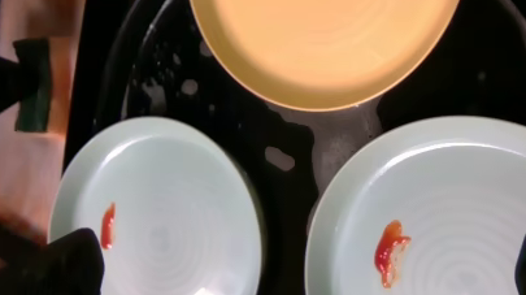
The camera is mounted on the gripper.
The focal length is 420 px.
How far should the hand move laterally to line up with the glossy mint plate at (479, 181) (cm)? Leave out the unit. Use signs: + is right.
9.2
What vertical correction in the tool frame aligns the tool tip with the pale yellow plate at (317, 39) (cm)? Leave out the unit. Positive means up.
0.3
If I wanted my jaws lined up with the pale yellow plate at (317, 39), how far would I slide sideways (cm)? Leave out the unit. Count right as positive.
0.7
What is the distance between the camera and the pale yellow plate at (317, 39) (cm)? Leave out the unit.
26.7
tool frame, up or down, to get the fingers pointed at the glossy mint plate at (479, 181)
down
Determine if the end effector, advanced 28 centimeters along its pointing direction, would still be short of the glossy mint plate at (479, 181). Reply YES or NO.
NO
